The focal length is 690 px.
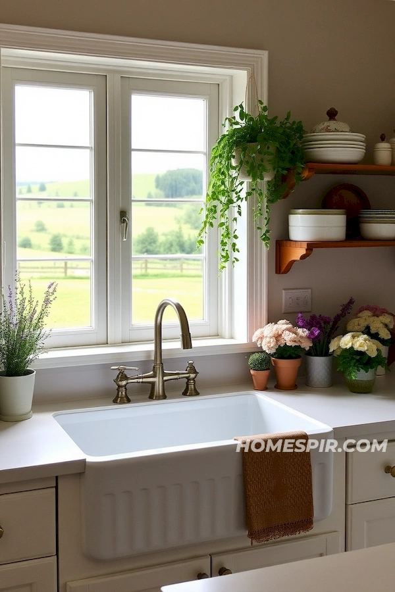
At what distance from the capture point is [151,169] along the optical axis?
2.56 metres

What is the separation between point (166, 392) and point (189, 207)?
70 cm

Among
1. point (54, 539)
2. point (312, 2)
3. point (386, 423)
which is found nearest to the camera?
point (54, 539)

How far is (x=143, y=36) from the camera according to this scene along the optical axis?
91.4 inches

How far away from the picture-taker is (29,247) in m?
2.41

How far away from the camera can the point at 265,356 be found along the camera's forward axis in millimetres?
2484

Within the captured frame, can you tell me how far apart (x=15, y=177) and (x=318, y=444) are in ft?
4.34

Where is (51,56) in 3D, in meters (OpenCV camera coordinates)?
(-0.47, -0.78, 2.25)

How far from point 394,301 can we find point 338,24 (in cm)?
110

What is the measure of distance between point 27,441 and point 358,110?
173 cm

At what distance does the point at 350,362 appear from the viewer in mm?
2408

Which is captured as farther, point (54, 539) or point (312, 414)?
point (312, 414)

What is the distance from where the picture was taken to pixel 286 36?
2.52m

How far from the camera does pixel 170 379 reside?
7.84ft

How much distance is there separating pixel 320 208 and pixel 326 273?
10.0 inches

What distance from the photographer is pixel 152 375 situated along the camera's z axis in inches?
93.5

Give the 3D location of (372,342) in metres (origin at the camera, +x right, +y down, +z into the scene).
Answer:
(0.61, 0.16, 2.42)

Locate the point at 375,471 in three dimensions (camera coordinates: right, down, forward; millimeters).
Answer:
(539, 533, 2100)

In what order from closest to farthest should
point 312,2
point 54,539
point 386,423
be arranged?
point 54,539, point 386,423, point 312,2

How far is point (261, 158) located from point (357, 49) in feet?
2.28

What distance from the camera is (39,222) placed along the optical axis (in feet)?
7.93

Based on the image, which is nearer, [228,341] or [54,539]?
[54,539]
